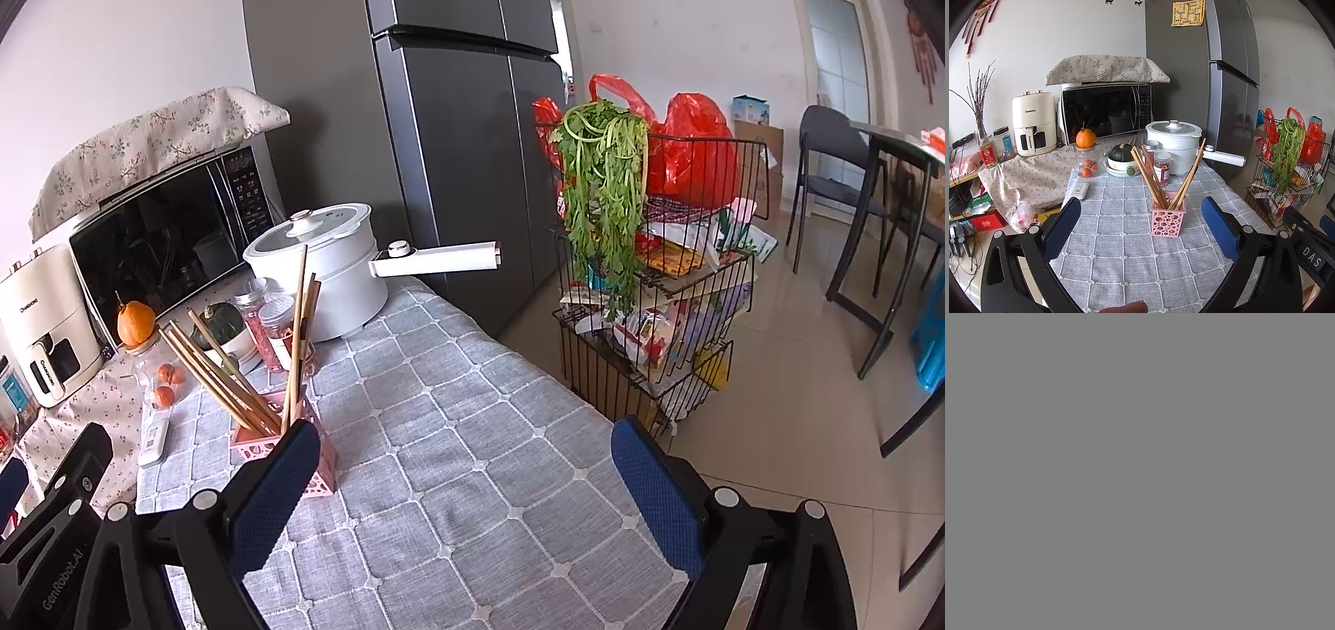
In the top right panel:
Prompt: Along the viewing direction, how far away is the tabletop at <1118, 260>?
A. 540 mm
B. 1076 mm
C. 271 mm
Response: C

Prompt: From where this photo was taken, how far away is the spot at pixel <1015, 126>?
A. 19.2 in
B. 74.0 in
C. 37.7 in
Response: A

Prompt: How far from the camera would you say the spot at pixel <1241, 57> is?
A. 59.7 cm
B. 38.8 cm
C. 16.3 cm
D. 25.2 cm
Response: A

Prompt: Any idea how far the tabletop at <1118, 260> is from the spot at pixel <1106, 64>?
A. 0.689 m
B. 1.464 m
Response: A

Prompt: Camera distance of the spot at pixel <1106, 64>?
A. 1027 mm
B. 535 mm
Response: B

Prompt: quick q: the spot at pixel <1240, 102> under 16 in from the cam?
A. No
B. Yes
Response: A

